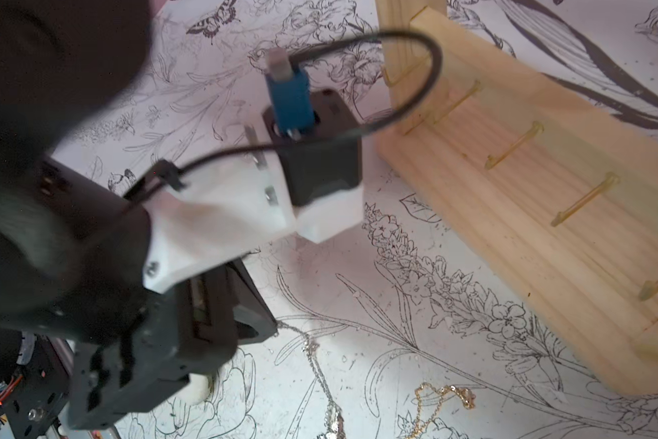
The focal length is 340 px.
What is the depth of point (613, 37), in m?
0.252
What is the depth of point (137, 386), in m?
0.122
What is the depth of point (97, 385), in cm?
12.9
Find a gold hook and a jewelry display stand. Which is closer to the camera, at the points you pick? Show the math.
Gold hook: at (611, 179), depth ~ 14.5 cm
Jewelry display stand: at (651, 264), depth ~ 19.3 cm
Comparison: 14.5 < 19.3
Closer: gold hook
